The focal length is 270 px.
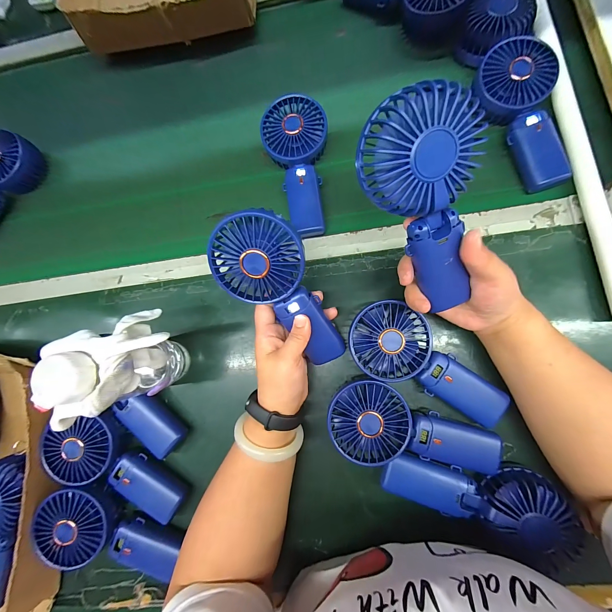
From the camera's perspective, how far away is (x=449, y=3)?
34.6 cm

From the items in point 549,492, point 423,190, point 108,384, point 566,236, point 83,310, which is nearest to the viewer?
point 423,190

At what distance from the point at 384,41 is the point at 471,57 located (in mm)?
127

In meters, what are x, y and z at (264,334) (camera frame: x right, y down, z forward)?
(-0.043, 0.029, 0.277)

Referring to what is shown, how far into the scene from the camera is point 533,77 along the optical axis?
321mm

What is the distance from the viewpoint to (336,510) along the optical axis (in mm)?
325

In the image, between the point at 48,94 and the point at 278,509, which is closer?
the point at 278,509

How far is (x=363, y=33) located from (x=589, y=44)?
28.9cm

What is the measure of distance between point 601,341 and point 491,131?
296 millimetres

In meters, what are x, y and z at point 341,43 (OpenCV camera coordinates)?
(0.053, -0.397, 0.408)

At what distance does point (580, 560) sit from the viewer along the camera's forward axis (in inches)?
9.82

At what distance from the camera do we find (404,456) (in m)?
0.30

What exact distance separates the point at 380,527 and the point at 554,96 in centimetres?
55.9

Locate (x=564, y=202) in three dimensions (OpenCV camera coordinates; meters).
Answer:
(0.317, -0.127, 0.330)

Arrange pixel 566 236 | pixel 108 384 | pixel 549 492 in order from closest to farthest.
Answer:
1. pixel 108 384
2. pixel 549 492
3. pixel 566 236

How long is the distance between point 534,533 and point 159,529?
1.316ft

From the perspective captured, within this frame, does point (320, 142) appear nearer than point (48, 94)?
Yes

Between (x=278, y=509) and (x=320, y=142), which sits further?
(x=320, y=142)

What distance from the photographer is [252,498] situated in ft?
0.88

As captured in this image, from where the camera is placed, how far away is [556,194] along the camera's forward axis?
1.105 feet

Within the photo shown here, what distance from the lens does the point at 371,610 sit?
7.43 inches

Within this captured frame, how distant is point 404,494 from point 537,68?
1.695ft

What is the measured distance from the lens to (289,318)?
281mm
